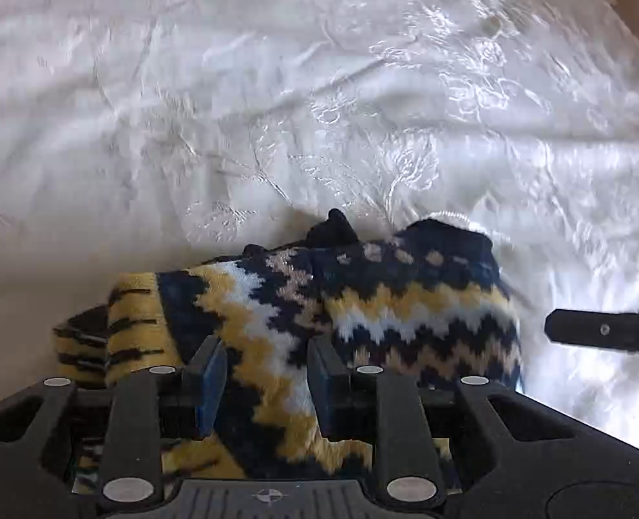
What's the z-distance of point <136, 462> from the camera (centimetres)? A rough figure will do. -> 7 centimetres
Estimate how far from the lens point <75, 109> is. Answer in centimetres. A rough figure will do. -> 27 centimetres
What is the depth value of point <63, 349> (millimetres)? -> 195 millimetres
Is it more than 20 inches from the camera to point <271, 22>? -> No
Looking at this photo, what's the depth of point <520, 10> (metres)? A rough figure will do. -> 0.65 metres
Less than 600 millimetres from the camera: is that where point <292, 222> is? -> Yes
